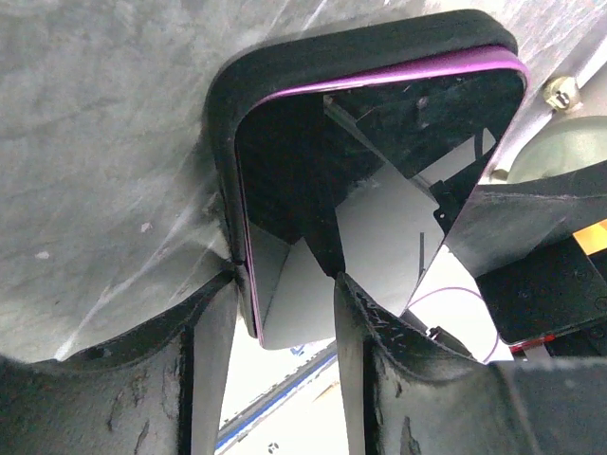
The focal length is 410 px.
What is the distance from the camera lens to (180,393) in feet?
0.25

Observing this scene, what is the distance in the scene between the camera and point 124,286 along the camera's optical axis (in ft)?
0.36

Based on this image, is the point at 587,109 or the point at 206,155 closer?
the point at 206,155

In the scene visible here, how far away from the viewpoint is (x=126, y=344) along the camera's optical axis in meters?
0.08

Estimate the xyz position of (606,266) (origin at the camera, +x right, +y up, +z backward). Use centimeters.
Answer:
(14.3, -1.9, -19.2)

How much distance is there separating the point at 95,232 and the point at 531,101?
0.39 metres

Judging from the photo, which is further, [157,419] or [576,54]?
[576,54]

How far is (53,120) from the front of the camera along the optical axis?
0.212 ft

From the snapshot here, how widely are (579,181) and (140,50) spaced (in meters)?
0.18

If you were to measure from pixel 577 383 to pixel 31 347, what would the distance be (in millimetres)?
111

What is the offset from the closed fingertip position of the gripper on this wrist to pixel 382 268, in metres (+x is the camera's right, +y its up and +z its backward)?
(0.037, 0.003, -0.005)

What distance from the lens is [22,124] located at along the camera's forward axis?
0.06 meters

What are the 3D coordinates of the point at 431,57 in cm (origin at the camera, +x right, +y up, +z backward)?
(2.8, 3.7, -8.8)

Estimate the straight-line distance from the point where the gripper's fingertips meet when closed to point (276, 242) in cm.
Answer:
3.2

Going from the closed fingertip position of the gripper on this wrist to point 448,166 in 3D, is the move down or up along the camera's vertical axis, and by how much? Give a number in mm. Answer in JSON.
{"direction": "up", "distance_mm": 35}

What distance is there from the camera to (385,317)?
3.90 inches

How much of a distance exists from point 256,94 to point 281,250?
0.06 meters

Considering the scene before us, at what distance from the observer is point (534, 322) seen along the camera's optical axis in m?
0.19

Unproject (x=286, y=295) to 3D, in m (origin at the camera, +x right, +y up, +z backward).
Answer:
(-0.006, -0.025, -0.150)

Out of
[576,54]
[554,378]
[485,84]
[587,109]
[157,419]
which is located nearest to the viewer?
[554,378]

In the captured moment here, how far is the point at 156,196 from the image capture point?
9.4 centimetres

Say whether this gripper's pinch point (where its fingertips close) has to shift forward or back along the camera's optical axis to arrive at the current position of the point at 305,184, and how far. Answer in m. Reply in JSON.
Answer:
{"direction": "back", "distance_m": 0.045}

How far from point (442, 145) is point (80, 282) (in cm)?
9.5

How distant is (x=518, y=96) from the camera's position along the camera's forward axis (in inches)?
3.82

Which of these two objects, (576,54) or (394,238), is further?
(576,54)

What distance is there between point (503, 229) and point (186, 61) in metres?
0.15

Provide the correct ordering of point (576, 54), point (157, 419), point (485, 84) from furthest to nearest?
point (576, 54)
point (485, 84)
point (157, 419)
